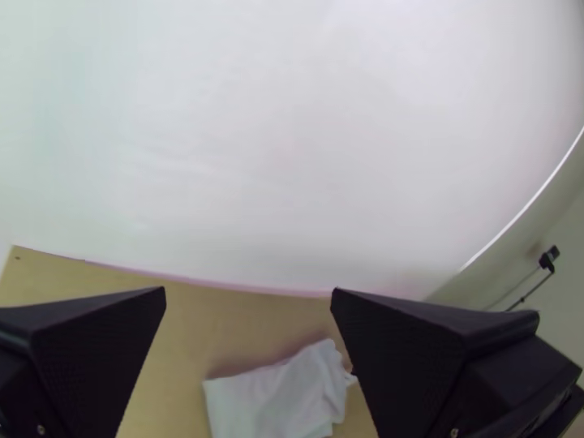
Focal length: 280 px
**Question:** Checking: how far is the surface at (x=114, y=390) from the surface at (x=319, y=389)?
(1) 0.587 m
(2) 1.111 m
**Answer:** 1

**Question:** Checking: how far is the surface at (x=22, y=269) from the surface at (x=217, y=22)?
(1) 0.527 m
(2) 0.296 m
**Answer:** 1

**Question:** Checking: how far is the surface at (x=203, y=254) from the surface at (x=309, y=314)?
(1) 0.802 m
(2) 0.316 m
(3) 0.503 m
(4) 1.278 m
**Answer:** 2

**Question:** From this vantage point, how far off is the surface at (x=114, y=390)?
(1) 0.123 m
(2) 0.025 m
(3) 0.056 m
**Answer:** 3

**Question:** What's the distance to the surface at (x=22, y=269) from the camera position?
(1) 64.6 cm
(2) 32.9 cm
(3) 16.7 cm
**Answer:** 2

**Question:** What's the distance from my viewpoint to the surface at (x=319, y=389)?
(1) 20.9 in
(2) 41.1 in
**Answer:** 1

